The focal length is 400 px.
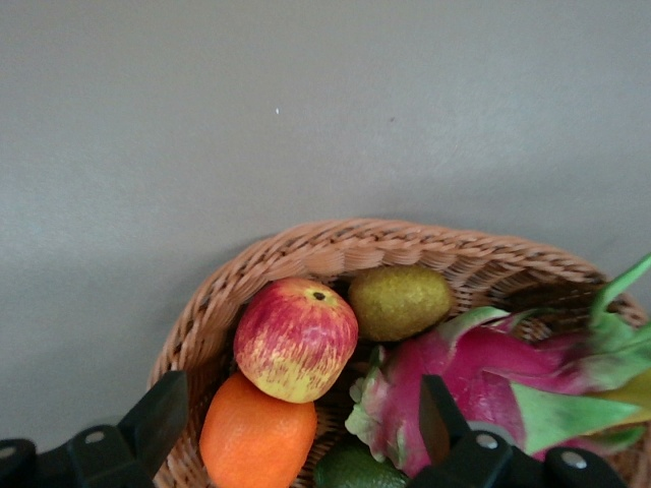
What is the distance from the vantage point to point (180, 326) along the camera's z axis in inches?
8.80

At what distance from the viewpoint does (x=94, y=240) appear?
0.895 feet

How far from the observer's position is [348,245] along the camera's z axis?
0.772 feet

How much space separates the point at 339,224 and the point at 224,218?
0.10 m

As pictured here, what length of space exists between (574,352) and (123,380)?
29.9 centimetres

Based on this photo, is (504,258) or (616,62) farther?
(616,62)

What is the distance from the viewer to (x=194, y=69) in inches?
10.56

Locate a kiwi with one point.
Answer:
[401,301]

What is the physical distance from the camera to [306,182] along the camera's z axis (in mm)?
286

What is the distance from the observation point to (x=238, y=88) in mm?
273

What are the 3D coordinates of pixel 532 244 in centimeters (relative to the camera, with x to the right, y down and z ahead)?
(12.6, -0.2, 24.3)

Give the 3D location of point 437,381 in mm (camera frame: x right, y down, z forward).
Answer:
(39, 47, 139)

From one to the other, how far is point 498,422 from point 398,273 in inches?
3.80

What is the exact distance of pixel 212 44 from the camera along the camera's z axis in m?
0.27

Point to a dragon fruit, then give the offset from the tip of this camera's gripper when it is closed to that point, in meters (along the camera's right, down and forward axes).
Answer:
[487, 381], offset (0.096, 0.009, 0.046)

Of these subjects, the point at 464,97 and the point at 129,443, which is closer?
the point at 129,443

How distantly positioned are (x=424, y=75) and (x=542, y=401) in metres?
0.23

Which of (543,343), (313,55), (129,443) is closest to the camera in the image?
(129,443)

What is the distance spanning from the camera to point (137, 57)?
0.863ft

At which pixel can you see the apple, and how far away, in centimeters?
(296, 340), 21.2 centimeters
